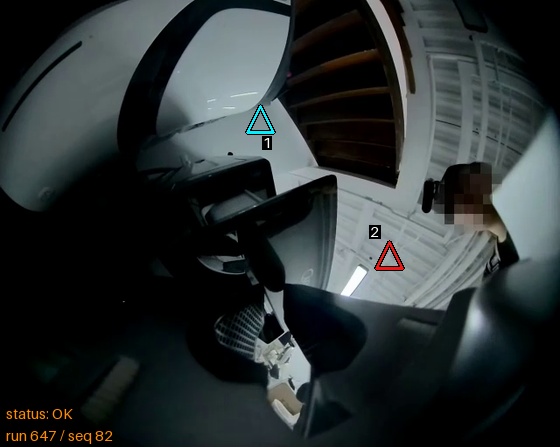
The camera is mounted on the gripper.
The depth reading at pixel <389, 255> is 1.68 metres.
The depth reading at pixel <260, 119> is 1.32 metres.
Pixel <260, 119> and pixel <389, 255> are 2.68 metres apart.
